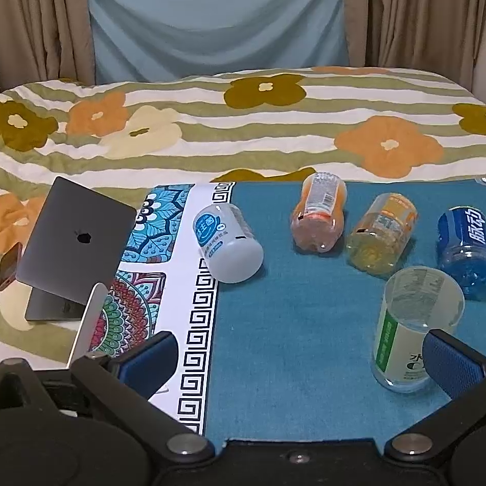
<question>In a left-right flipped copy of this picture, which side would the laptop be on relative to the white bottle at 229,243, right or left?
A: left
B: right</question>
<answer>B: right</answer>
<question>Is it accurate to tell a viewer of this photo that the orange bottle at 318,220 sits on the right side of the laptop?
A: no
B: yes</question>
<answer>B: yes</answer>
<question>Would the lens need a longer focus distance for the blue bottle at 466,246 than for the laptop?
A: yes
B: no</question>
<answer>B: no</answer>
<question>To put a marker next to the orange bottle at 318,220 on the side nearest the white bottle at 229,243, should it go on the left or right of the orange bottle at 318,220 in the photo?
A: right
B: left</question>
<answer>B: left</answer>
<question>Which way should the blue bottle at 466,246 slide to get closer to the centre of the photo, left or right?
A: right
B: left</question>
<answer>B: left</answer>
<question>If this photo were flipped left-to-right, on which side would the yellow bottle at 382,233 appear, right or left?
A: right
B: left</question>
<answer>B: left</answer>
